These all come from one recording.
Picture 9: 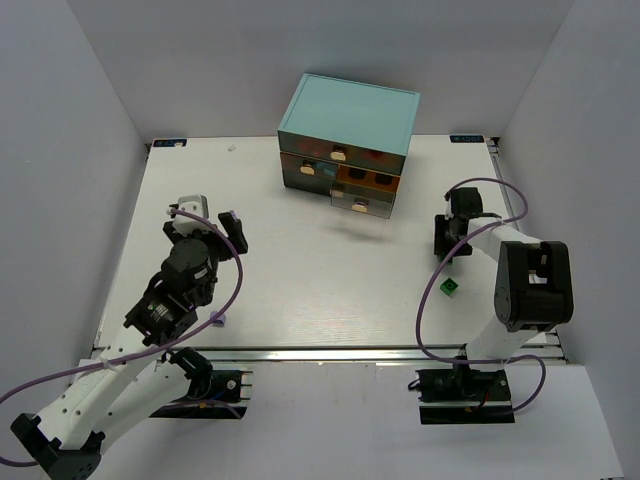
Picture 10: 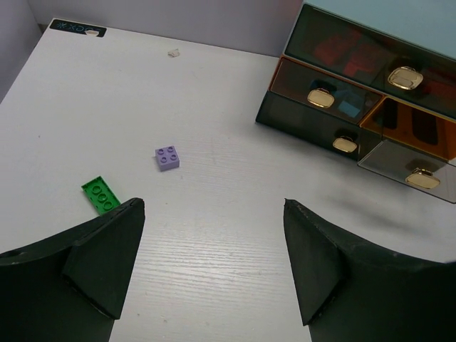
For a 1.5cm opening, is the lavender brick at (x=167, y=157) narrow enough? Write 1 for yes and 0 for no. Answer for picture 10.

0

